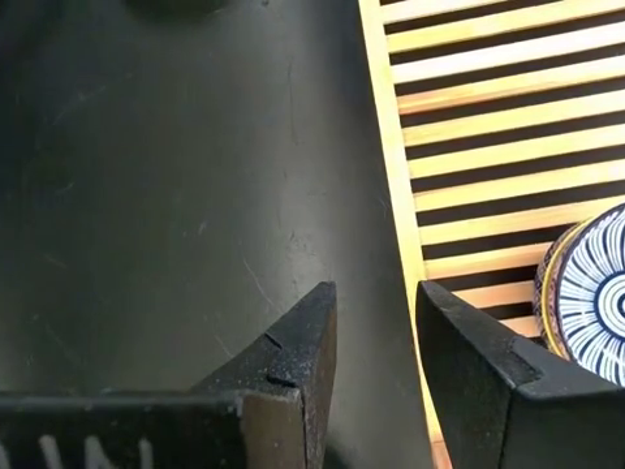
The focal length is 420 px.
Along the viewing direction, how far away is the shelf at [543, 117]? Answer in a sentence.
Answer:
The range from the camera to the shelf at [543, 117] is 0.332 metres.
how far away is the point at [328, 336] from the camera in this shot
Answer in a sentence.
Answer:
The camera sees the point at [328, 336] at a depth of 0.085 metres.
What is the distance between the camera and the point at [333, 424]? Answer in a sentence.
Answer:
Seen from the camera, the point at [333, 424] lies at a depth of 0.338 metres.
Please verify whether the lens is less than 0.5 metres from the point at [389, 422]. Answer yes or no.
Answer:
Yes.
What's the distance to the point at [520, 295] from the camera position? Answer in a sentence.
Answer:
The image puts the point at [520, 295] at a depth of 0.315 metres.
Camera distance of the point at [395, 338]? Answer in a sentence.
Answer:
From the look of it, the point at [395, 338] is 0.336 metres from the camera.
